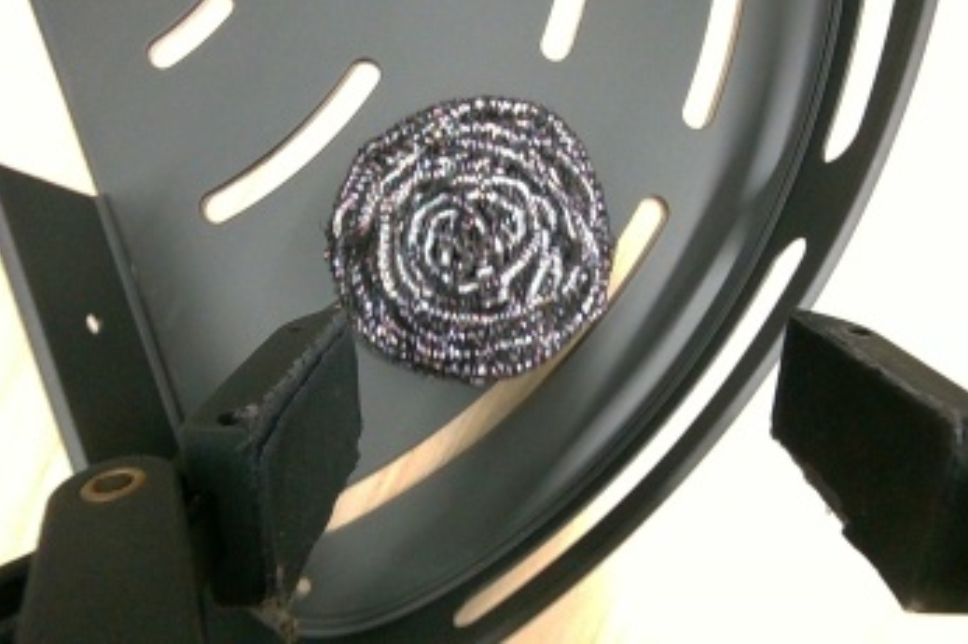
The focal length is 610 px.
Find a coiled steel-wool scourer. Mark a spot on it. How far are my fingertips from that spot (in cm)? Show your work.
Where the fingertips would meet: pixel (566, 348), depth ≈ 11.4 cm
Coiled steel-wool scourer: pixel (471, 236), depth ≈ 11.3 cm
Forward = object depth - fingertip depth = 11.3 - 11.4 = -0.1 cm
Right of the fingertips ≈ -1.8 cm
Down from the fingertips ≈ -2.1 cm
Straight-line distance = √(forward² + right² + down²) = √((-0.1)² + (-1.8)² + (-2.1)²) = 2.8 cm
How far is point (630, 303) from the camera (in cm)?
15.5
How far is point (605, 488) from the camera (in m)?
0.153
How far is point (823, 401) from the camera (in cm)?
8.7
